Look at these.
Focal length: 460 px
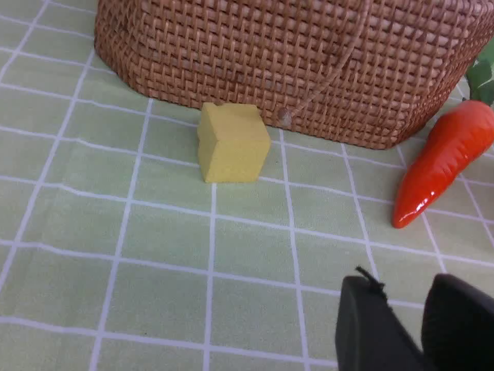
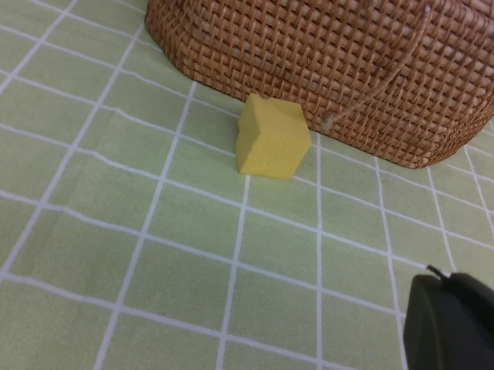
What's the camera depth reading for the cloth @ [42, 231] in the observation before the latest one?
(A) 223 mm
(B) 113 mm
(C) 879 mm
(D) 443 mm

A

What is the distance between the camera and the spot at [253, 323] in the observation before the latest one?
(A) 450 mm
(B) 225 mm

B

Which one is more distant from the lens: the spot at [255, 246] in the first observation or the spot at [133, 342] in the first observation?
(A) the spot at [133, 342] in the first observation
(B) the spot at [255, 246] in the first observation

B

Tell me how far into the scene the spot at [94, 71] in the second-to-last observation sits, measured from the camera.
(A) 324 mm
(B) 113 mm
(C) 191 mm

A

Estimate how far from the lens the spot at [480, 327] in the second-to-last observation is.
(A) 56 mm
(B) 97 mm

B

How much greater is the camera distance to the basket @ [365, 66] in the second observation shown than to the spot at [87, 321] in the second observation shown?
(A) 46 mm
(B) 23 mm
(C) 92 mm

C

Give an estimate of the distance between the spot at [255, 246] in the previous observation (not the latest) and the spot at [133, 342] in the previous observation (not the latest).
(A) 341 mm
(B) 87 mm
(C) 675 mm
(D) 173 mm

B

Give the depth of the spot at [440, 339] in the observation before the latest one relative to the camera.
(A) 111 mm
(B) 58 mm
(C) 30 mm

A

